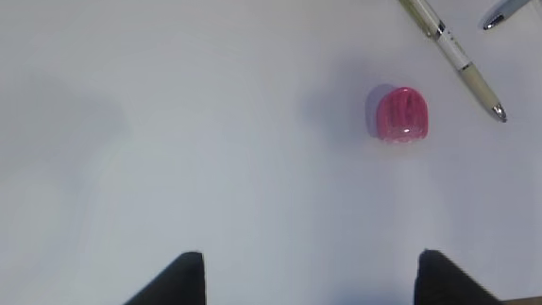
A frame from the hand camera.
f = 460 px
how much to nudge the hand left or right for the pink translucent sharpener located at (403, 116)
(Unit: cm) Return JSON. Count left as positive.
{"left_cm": -7.2}

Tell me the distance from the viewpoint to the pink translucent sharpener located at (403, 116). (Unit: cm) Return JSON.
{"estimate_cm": 34.8}

